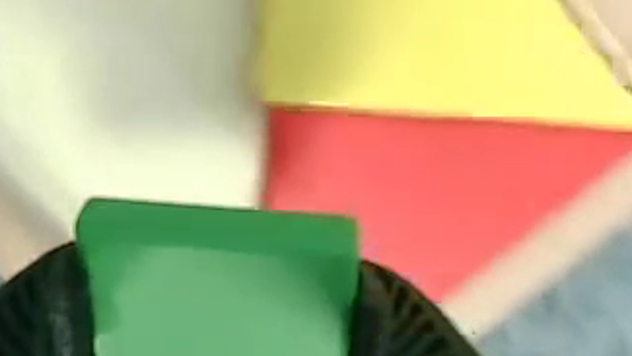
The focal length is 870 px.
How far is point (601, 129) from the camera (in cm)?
15.3
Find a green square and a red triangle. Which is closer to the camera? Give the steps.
Green square: at (220, 306), depth ≈ 11.3 cm
Red triangle: at (440, 193), depth ≈ 15.5 cm
Compare the depths: 11.3 < 15.5
Answer: green square
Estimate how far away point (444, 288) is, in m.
0.161
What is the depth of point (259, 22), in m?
0.153
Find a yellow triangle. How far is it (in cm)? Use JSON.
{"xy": [401, 8], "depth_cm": 14.7}
